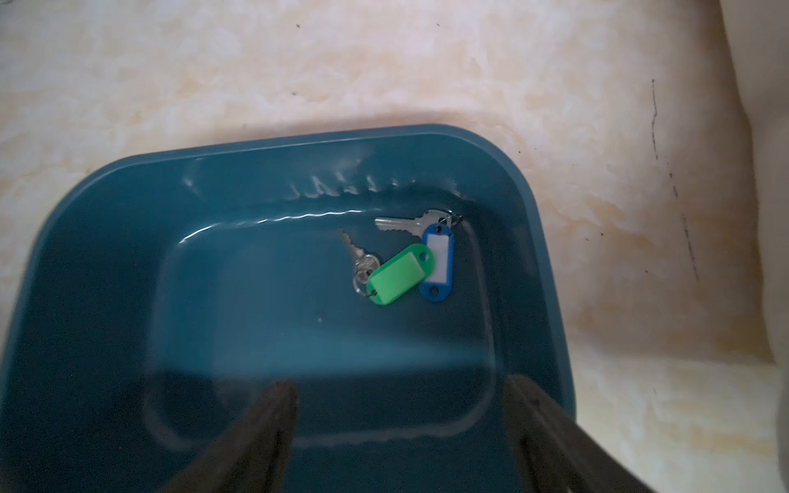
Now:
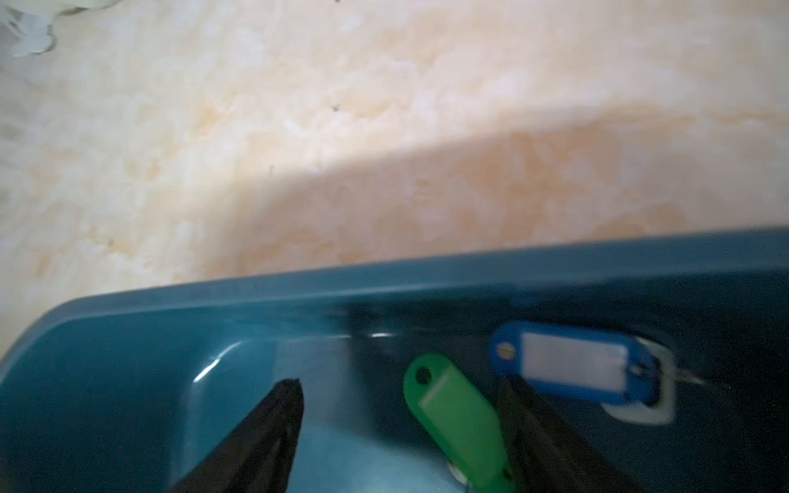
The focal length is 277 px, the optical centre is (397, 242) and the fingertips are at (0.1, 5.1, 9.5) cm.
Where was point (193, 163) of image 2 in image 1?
[176, 116]
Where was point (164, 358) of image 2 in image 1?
[158, 228]
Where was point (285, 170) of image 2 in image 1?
[255, 127]
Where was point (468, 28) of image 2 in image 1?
[378, 60]
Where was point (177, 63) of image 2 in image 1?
[161, 42]
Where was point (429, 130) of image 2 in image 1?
[352, 114]
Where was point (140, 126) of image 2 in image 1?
[121, 83]
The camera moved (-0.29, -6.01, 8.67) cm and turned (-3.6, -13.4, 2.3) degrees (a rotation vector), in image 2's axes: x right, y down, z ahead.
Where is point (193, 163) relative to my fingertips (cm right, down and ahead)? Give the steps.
In image 1: (176, 116)
Lens distortion: small
Without the rotation = (176, 116) rotated by (3.6, 13.4, -2.3) degrees = (258, 121)
Shift in x = 258 − 193 = 65 px
Pixels from centre = 258 − 397 = -139 px
Depth = (focal length × move right − pixels from centre × move ahead) ÷ shift = (277 × (-0.29) − (-139) × 8.67) ÷ 65 = (-80.33 − (-1205.13)) ÷ 65 = 1124.8 ÷ 65 = 17.3 cm
Right of the camera ≈ -12.8 cm
Down from the camera ≈ -4.7 cm
From the fingertips = (right, down, depth) − fingertips = (-12.8, -4.7, 17.3) − (0.1, 5.1, 9.5) = (-12.9, -9.8, 7.8) cm
Would the fingertips close on that exact spot? no
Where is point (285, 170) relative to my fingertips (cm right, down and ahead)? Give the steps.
In image 1: (255, 127)
Lens distortion: small, but non-square pixels can throw off triangulation
Estimated depth ≈ 15.1 cm
Right of the camera ≈ -6.1 cm
Down from the camera ≈ -3.7 cm
From the fingertips = (right, down, depth) − fingertips = (-6.1, -3.7, 15.1) − (0.1, 5.1, 9.5) = (-6.2, -8.8, 5.6) cm
Would the fingertips close on that exact spot? no
